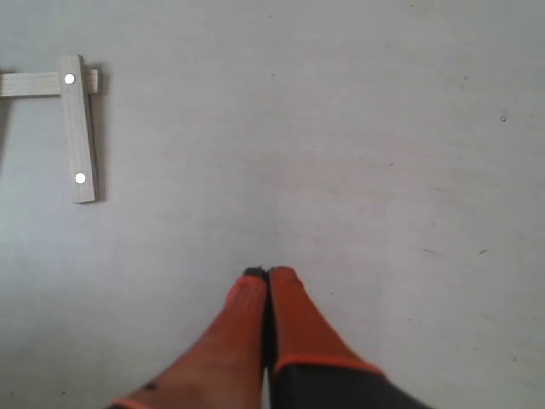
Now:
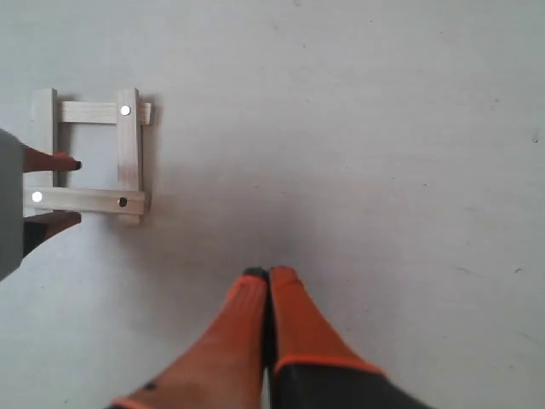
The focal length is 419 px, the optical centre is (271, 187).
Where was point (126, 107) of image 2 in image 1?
[70, 76]
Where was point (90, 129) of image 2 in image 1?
[32, 102]
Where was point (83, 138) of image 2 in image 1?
[25, 113]
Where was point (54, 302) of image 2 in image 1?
out of view
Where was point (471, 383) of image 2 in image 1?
[434, 365]
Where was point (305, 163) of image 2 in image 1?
[269, 139]
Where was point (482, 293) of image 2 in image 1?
[447, 274]
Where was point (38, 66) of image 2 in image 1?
out of view
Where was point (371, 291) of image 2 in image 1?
[335, 273]
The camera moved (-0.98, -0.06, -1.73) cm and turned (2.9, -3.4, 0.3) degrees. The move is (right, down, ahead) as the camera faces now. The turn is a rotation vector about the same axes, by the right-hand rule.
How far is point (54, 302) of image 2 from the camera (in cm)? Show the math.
In image 1: out of view, so can't triangulate
Depth ~ 34.2 cm
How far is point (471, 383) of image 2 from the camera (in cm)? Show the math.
In image 1: (434, 365)
Lens distortion: small
Without the rotation = (434, 365) rotated by (-2.9, 3.4, -0.3) degrees = (469, 395)
Shift in y = 395 - 383 = 12 px
Pixels from centre = 395 - 187 = 208 px
Depth = (focal length * move down - pixels from centre * move ahead) / shift = (419 * (-0.06) - 208 * (-1.73)) / 12 = (-25.14 - (-359.84)) / 12 = 334.7 / 12 = 27.9 cm
